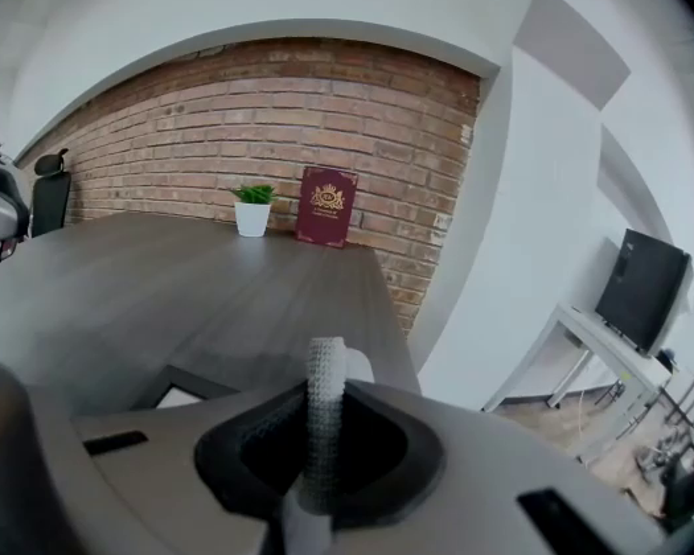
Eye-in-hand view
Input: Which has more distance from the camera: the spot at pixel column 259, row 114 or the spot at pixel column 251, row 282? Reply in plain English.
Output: Probably the spot at pixel column 259, row 114.
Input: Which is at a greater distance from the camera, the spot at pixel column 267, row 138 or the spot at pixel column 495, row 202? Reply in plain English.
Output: Farther: the spot at pixel column 267, row 138
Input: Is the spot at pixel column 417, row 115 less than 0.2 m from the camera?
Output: no
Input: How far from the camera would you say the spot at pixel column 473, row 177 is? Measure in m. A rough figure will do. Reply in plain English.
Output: Depth: 0.53 m.
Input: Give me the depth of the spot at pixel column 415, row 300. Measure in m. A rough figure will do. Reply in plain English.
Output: 0.75 m.
